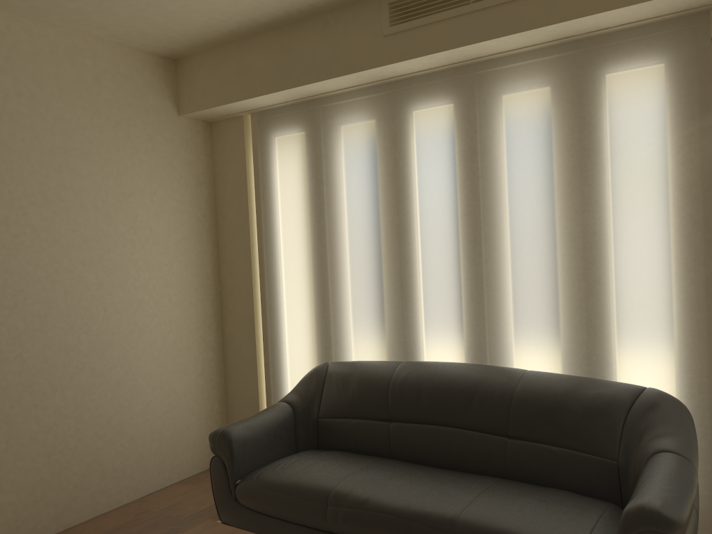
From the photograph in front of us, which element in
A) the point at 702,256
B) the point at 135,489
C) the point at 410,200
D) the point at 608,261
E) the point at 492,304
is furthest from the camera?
the point at 135,489

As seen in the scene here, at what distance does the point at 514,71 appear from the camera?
11.0 ft

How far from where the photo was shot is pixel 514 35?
3.06 metres

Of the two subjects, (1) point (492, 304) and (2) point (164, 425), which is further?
(2) point (164, 425)

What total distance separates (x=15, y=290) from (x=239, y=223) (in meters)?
1.60

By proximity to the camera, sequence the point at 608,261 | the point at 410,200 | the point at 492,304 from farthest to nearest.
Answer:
the point at 410,200 → the point at 492,304 → the point at 608,261

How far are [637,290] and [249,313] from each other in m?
2.67

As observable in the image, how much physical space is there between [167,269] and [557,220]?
8.65 feet

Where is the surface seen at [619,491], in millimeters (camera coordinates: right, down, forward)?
(1168, 996, 2729)

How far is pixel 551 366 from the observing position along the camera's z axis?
3308 mm

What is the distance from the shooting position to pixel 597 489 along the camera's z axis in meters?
2.77

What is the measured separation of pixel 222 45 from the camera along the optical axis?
164 inches

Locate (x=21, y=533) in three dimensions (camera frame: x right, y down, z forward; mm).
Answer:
(-1876, 1495, 3456)

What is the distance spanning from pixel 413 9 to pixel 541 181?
1.24 metres

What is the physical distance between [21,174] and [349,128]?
1.95 meters

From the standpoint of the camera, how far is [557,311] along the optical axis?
3.27 metres

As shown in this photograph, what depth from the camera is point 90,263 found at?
12.6ft

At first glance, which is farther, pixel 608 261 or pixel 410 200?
pixel 410 200

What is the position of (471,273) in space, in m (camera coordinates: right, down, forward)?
(0.66, 0.04, 3.54)

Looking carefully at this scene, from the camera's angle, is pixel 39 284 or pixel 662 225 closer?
pixel 662 225

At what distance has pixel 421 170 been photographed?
12.1 ft

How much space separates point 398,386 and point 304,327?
42.2 inches

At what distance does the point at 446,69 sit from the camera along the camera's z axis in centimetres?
356
